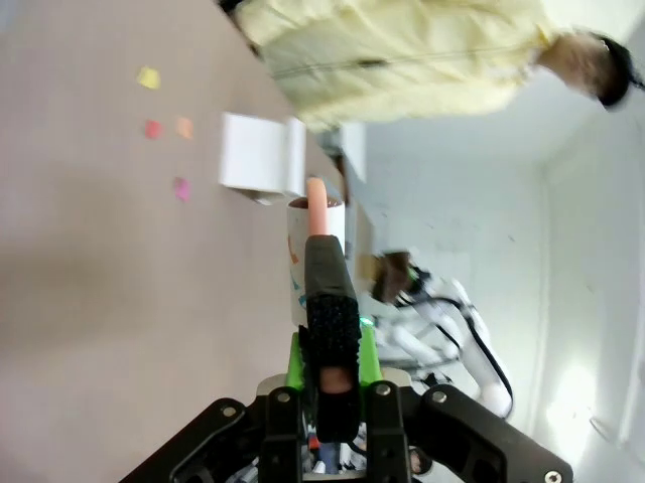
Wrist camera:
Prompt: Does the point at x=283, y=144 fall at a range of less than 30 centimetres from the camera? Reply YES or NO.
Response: NO

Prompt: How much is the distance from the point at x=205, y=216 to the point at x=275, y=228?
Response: 24.7 centimetres

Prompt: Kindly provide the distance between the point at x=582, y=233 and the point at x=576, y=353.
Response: 119.6 centimetres

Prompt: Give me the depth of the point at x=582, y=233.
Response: 303.3 centimetres

